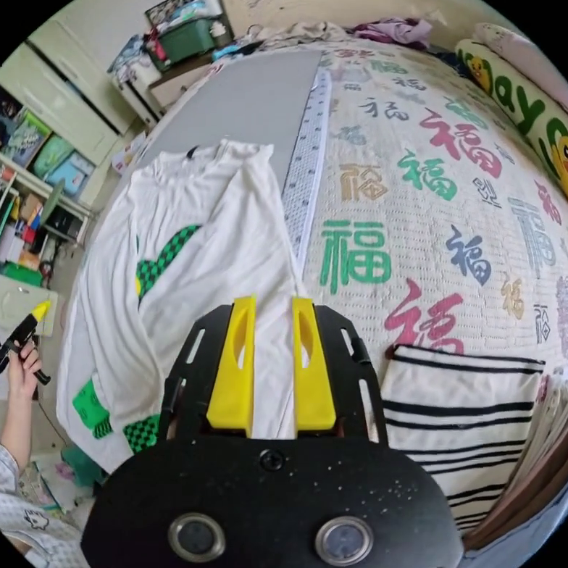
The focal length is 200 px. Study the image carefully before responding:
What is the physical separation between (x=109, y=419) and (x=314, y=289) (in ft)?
1.284

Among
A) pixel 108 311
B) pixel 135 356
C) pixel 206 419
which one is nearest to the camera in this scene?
pixel 206 419

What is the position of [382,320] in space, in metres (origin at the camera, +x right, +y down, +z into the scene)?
(0.118, 0.042, 0.226)

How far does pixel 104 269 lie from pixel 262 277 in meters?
0.357

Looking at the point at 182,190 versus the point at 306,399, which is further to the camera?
the point at 182,190

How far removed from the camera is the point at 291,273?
0.843 ft

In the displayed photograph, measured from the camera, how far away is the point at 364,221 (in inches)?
10.51

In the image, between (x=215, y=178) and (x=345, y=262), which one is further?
(x=215, y=178)

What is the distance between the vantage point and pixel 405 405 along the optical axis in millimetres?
183

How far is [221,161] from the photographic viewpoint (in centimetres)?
33.6

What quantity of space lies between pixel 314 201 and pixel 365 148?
0.159m

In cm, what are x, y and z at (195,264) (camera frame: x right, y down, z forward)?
(-12.2, -2.9, 26.6)

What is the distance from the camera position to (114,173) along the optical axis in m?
1.376

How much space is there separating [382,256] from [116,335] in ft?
1.321

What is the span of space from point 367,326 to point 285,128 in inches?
15.43

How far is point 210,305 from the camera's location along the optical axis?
25.3 cm

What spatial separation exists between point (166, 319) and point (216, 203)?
0.196m

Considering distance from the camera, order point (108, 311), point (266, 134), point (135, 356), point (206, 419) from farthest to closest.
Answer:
point (266, 134) > point (108, 311) > point (135, 356) > point (206, 419)

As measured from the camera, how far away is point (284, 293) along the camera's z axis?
25.3 centimetres

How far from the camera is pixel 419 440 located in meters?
0.166

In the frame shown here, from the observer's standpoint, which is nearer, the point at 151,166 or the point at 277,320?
the point at 277,320

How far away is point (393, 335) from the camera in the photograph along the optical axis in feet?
0.713

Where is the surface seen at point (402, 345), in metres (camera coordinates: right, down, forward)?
(0.134, 0.067, 0.201)
